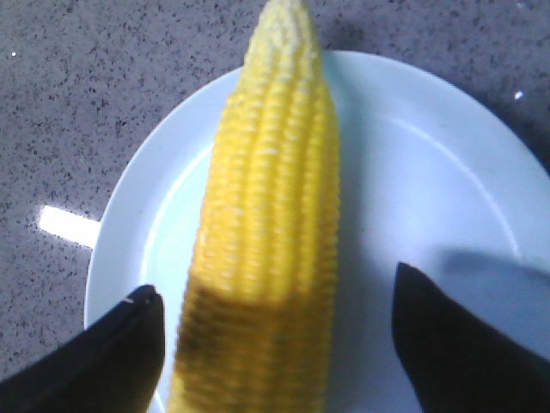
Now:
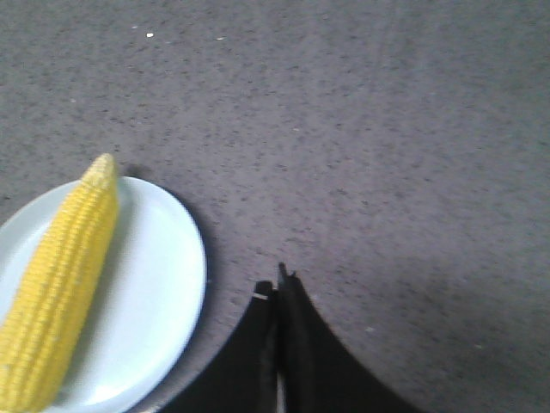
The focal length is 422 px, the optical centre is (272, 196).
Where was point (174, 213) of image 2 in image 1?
[454, 125]
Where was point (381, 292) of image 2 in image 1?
out of view
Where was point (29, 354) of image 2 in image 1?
out of view
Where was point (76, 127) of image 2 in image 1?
out of view
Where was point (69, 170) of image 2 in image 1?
[206, 60]
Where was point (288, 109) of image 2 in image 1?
out of view
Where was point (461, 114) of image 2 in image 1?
out of view
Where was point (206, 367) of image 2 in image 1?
on the gripper
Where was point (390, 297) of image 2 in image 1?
out of view
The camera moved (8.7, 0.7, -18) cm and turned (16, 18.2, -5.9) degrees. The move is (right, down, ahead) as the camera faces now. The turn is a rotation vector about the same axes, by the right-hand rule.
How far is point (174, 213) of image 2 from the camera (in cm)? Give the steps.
Same point in image 1: (454, 125)
Lens distortion: small
Without the rotation = (454, 125) rotated by (-16, -18.2, 5.9) degrees = (309, 256)
Shift in x = 309 - 174 = 135 px
Pixels from centre = 309 - 272 = 37 px
Depth = (focal length × move right - pixels from centre × move ahead) / shift = (422 × 8.7 - 37 × (-18)) / 135 = (3671.4 - (-666)) / 135 = 4337.4 / 135 = 32.1 cm
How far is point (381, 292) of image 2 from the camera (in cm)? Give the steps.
Same point in image 1: out of view, so can't triangulate
Depth ≈ 29.6 cm
